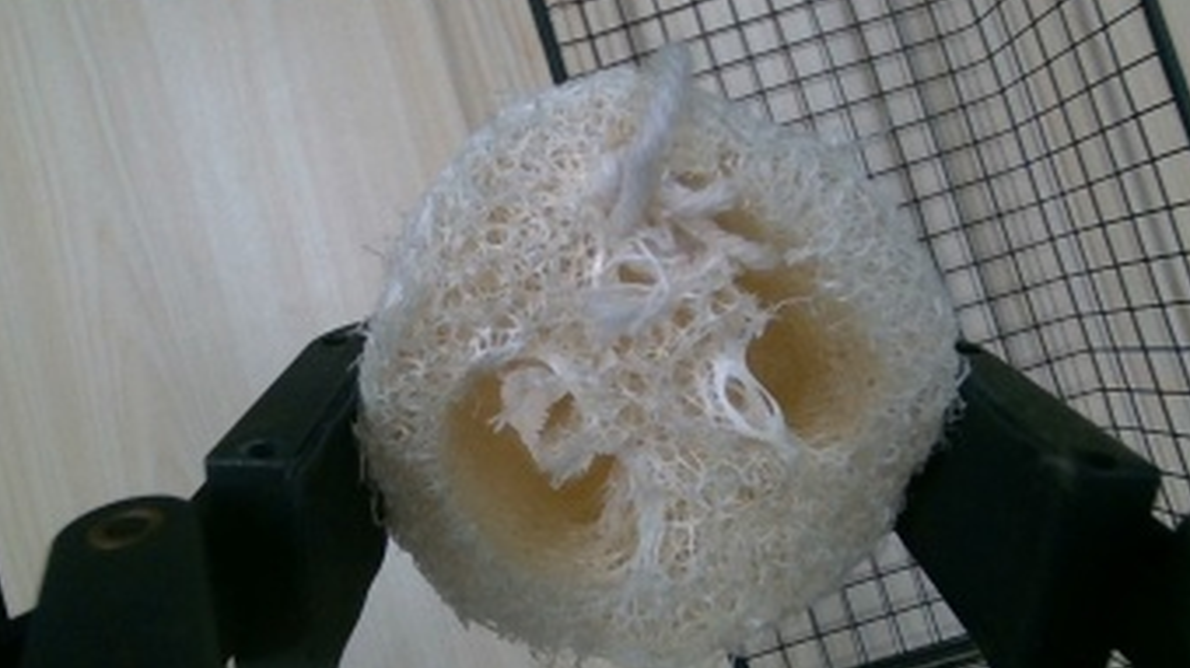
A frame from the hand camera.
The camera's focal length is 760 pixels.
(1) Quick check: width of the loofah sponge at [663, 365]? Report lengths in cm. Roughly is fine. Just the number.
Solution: 5
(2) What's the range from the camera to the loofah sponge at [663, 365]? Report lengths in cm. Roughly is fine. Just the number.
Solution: 7
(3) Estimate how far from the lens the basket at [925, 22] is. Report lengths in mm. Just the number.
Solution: 264
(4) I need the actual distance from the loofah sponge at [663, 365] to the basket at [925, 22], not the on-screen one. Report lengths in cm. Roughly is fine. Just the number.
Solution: 25
